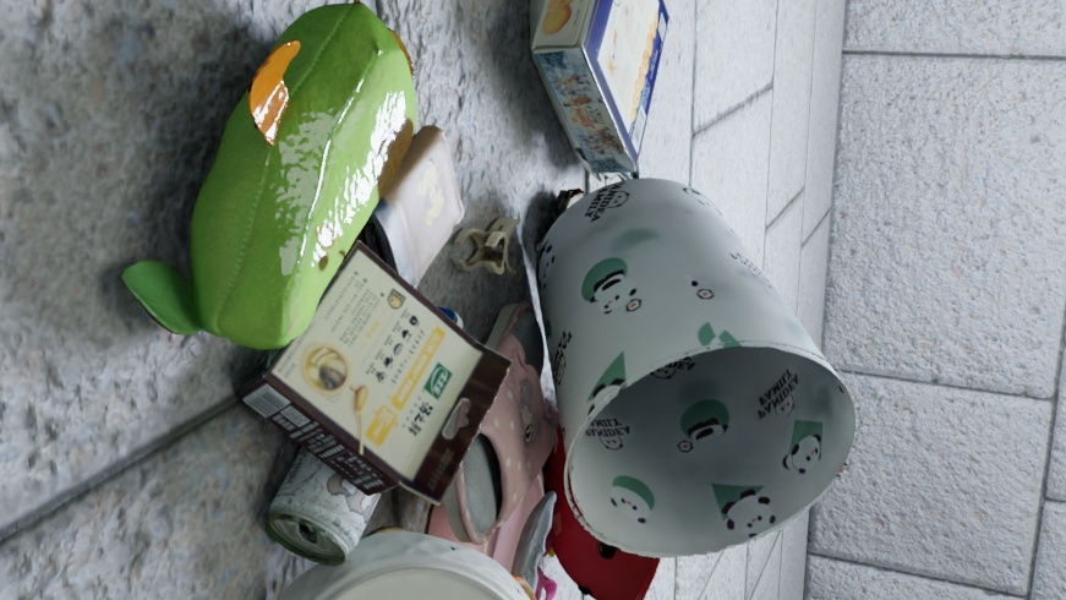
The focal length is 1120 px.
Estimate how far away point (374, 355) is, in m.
0.648
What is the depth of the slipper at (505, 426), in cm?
88.9
